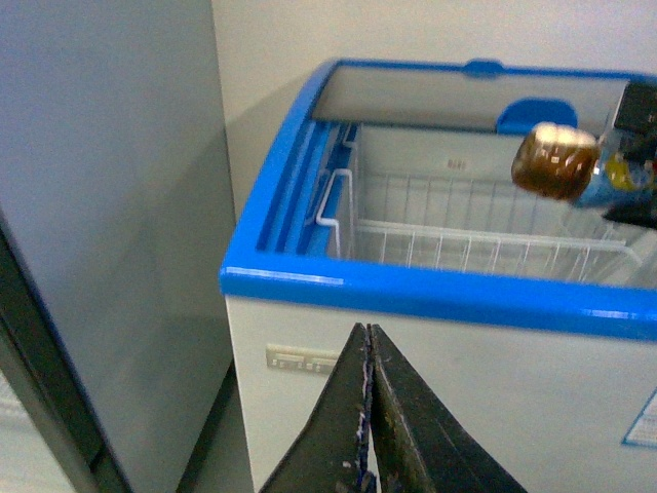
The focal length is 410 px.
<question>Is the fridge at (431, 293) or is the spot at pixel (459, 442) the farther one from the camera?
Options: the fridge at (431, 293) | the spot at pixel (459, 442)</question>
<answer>the fridge at (431, 293)</answer>
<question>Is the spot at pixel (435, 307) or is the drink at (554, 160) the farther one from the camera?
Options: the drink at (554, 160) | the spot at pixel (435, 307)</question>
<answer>the drink at (554, 160)</answer>
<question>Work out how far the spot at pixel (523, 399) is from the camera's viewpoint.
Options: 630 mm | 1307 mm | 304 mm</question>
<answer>304 mm</answer>
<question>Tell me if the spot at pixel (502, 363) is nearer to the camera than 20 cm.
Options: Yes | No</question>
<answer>No</answer>
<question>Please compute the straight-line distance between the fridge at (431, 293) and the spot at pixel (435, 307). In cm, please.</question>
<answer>1.1 cm.</answer>
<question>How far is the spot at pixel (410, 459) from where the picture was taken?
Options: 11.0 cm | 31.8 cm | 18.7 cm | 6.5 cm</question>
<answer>6.5 cm</answer>
